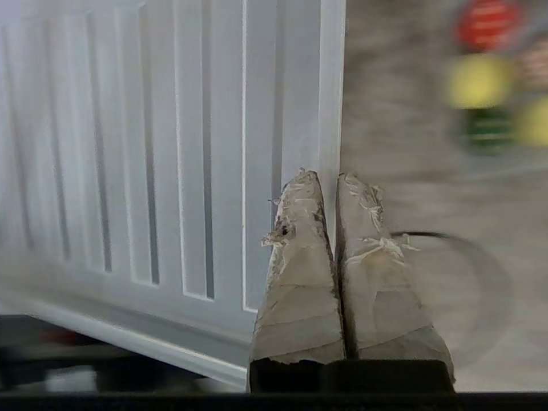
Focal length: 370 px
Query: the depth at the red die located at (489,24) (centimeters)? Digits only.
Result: 43.1
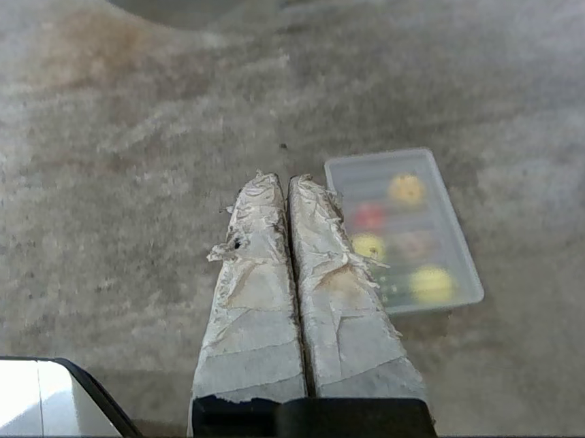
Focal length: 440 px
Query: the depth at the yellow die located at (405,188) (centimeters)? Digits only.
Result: 76.6
